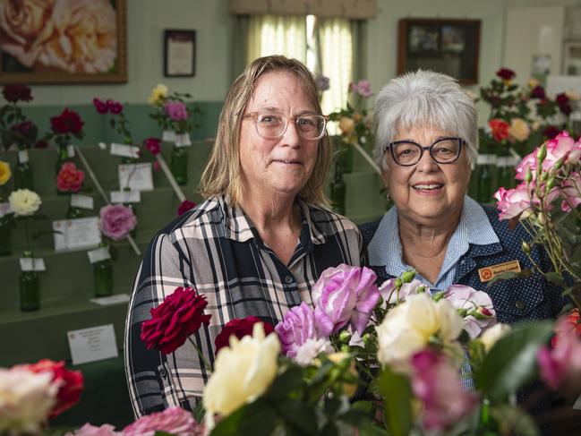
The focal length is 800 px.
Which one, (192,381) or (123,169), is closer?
(192,381)

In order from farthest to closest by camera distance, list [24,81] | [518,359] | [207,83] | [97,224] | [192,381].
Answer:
1. [207,83]
2. [24,81]
3. [97,224]
4. [192,381]
5. [518,359]

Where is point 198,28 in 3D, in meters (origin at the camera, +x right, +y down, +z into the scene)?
(-0.91, -1.87, 7.88)

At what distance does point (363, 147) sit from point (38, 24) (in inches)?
145

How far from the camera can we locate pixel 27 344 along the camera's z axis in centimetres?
282

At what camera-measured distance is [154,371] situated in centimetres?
136

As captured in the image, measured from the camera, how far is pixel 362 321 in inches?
34.3

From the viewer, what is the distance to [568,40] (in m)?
10.2

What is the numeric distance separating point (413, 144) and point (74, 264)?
6.09 feet

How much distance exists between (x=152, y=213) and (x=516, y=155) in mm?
1920

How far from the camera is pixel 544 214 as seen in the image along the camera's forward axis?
93 cm

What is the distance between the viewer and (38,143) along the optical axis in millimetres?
3498

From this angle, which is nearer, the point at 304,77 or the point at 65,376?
the point at 65,376

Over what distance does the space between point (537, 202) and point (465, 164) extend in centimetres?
82

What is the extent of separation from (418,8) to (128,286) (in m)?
7.20

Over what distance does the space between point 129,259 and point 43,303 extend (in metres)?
0.43

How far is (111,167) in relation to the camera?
3.59 metres

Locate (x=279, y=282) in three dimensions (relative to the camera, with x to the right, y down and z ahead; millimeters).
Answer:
(-20, 117, 1453)

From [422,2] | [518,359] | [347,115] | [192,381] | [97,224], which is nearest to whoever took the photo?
[518,359]

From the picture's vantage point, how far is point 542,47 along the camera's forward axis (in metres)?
10.1

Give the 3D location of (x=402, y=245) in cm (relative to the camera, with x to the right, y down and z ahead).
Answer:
(25, 6, 181)

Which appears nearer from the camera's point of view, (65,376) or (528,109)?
(65,376)

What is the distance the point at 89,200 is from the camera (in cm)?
328
